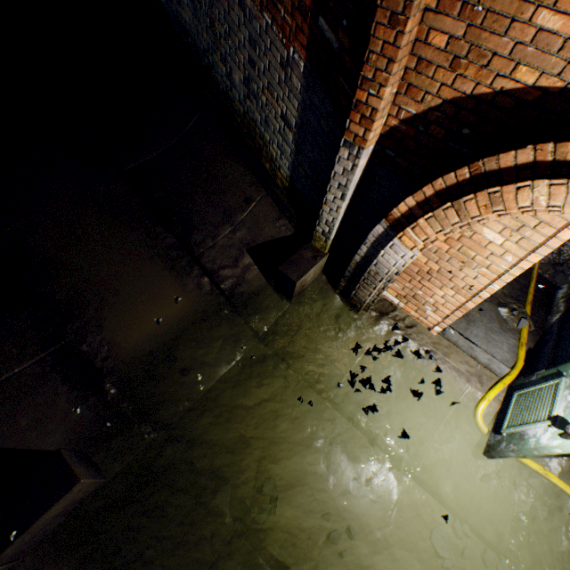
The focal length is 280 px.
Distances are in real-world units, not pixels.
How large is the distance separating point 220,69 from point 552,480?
626 cm

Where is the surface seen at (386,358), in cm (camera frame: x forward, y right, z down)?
(392, 140, 101)

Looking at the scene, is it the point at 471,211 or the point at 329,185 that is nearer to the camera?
the point at 471,211

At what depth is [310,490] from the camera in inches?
126

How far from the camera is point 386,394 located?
3.75 metres

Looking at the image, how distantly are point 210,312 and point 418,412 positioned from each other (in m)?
3.02

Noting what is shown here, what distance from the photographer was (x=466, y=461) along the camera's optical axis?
3.44 metres

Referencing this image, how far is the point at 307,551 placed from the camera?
2914mm

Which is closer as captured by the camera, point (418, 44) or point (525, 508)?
point (418, 44)

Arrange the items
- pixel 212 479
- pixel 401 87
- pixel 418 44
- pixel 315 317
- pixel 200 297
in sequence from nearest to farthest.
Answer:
pixel 418 44
pixel 401 87
pixel 212 479
pixel 200 297
pixel 315 317

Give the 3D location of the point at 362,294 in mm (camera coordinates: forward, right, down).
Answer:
(3777, 1021, 124)

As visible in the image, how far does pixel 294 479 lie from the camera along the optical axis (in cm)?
324

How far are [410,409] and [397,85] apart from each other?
359 cm

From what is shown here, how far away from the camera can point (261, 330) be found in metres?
4.04

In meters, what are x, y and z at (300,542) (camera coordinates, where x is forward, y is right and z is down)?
(2.95, 0.16, 2.66)

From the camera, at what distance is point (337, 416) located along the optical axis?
368 centimetres

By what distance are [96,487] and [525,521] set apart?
447 cm

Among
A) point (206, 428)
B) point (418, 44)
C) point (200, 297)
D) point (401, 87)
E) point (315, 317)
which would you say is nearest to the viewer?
point (418, 44)

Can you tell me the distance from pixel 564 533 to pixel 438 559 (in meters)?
1.48

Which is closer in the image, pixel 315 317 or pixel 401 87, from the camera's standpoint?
pixel 401 87

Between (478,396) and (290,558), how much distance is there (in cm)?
285

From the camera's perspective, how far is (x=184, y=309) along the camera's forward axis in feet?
12.3

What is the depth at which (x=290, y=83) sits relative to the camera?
306 cm
